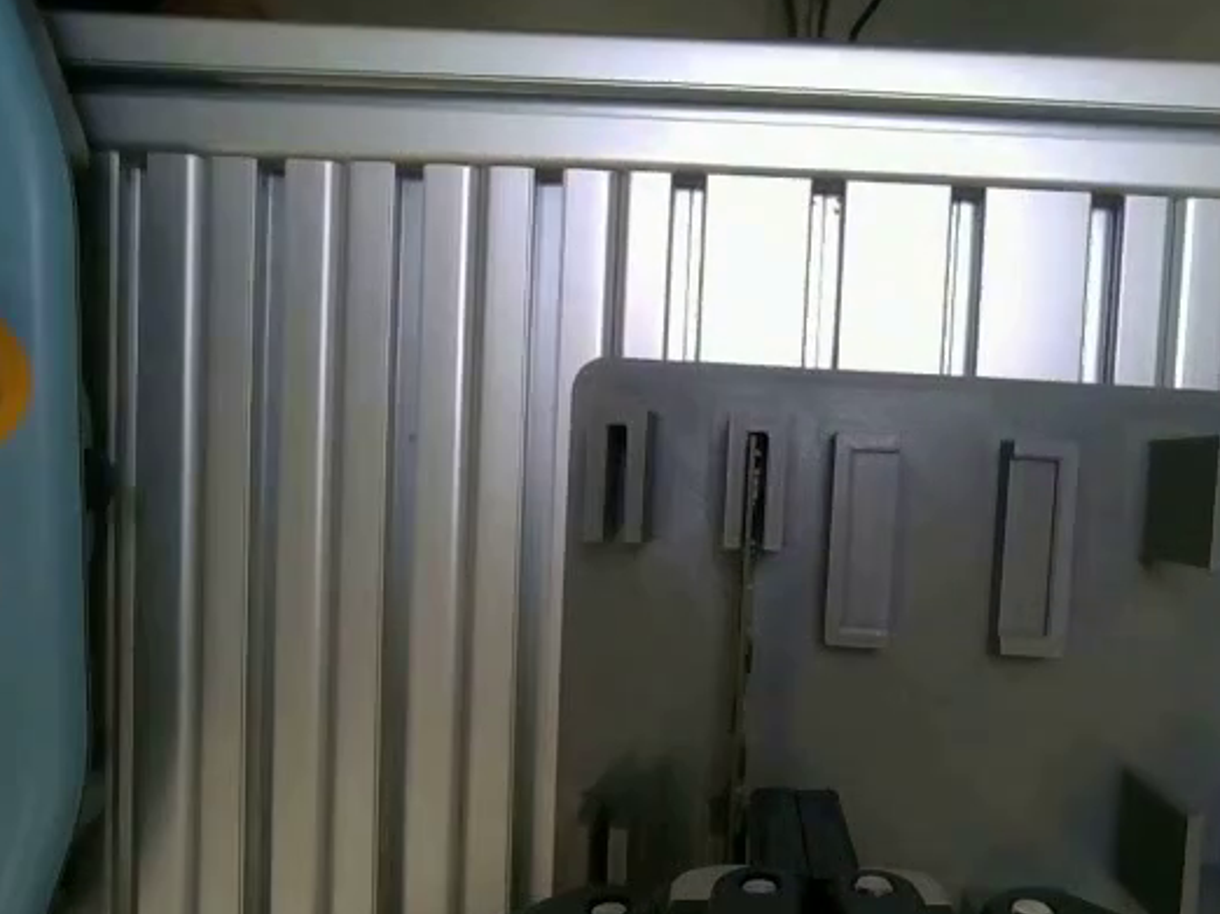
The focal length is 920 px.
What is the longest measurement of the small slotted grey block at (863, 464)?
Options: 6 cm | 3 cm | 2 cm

6 cm

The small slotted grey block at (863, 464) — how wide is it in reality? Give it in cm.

2 cm.

